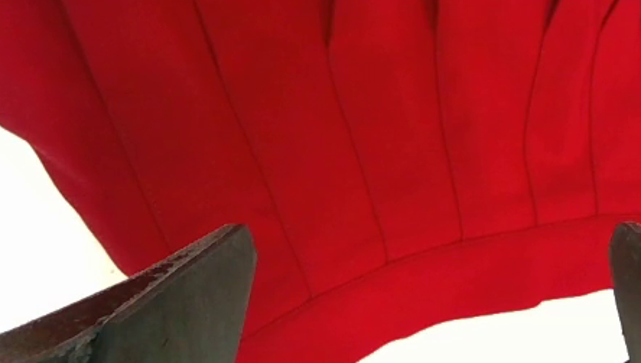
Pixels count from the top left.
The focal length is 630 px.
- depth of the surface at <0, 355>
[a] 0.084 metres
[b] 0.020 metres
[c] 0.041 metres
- [a] 0.084 metres
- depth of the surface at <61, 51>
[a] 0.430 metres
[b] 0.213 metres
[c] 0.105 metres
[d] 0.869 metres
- [b] 0.213 metres
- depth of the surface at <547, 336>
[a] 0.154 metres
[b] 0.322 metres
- [b] 0.322 metres
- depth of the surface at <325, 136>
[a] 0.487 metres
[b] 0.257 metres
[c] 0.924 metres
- [b] 0.257 metres
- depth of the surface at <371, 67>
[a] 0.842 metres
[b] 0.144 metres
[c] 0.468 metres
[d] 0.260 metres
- [d] 0.260 metres
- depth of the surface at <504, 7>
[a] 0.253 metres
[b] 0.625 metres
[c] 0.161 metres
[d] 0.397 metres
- [a] 0.253 metres
